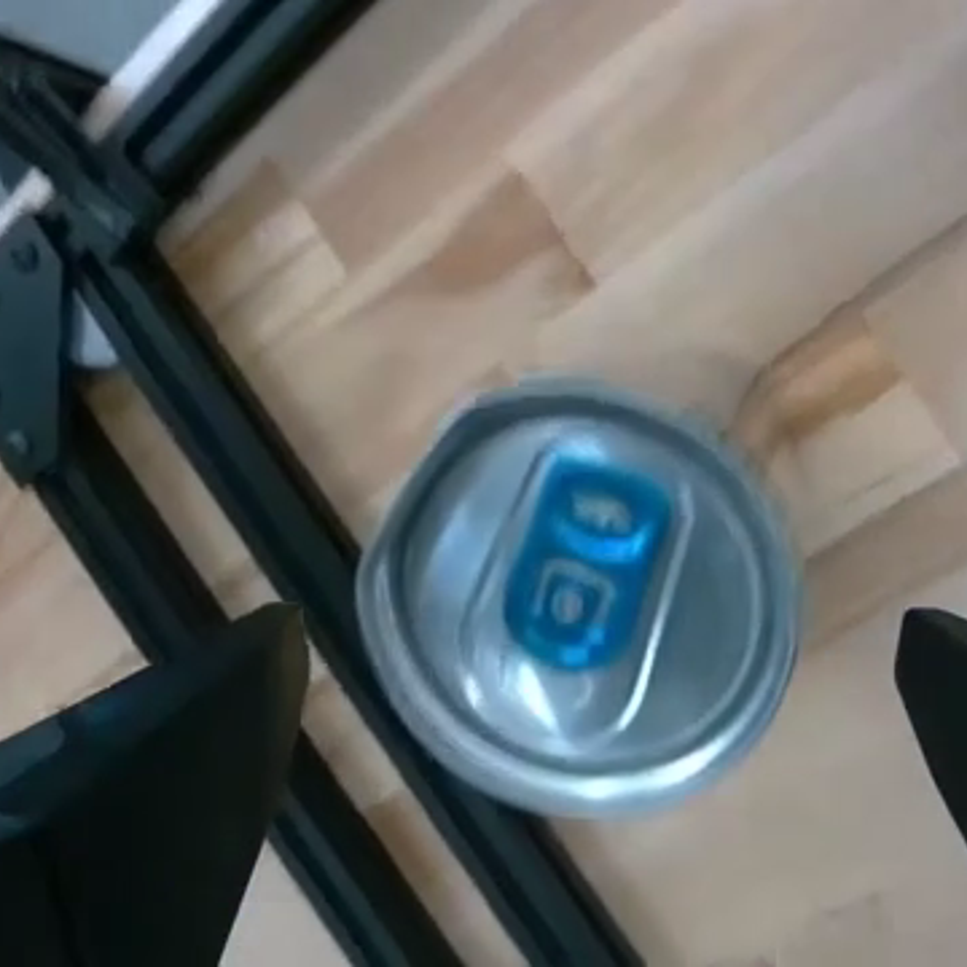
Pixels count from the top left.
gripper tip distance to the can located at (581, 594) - 1.3 centimetres
